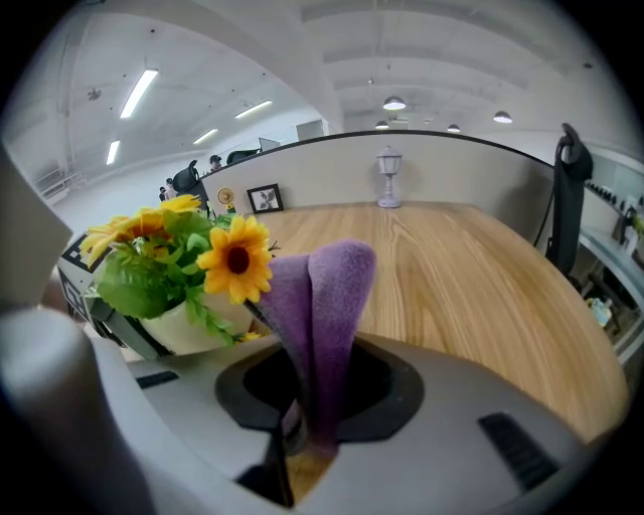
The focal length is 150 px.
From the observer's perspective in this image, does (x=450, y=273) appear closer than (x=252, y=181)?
Yes

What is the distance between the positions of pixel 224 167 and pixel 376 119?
6.220 meters

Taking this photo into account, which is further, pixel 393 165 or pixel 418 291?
pixel 393 165

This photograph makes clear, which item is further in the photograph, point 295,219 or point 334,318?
point 295,219

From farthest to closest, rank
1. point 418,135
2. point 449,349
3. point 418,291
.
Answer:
point 418,135, point 418,291, point 449,349

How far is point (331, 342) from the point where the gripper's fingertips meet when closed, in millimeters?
37

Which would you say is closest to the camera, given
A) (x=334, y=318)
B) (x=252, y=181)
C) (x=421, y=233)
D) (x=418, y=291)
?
(x=334, y=318)

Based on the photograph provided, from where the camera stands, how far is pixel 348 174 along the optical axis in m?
0.500

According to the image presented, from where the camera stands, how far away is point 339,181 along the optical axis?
0.522 metres

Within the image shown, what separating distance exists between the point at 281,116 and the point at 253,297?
562.5 centimetres

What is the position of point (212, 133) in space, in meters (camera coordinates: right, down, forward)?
(-3.923, -4.316, 3.828)

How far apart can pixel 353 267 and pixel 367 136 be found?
21.19 inches

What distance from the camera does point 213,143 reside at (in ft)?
13.589

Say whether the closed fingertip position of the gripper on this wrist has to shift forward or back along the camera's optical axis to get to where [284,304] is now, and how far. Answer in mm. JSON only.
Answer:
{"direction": "back", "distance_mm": 34}

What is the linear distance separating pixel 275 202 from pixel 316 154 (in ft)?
0.827

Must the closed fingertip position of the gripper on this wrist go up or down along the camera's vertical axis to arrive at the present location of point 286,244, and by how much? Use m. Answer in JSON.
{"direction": "up", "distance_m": 0.073}

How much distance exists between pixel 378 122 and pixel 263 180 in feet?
20.408

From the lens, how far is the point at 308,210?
21.25 inches

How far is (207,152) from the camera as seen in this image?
4.349 m

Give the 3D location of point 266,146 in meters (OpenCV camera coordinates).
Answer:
(-1.238, -2.362, 2.802)

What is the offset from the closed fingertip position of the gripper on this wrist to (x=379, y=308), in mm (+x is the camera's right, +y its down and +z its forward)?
(73, 10, 57)

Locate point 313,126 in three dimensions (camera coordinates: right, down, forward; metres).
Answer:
(-0.272, -3.784, 3.701)

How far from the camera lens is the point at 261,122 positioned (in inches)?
146.55

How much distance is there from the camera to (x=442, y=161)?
1.280 ft

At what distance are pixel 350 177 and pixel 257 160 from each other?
0.386m

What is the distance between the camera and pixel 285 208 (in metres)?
0.623

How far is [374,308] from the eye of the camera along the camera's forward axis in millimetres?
164
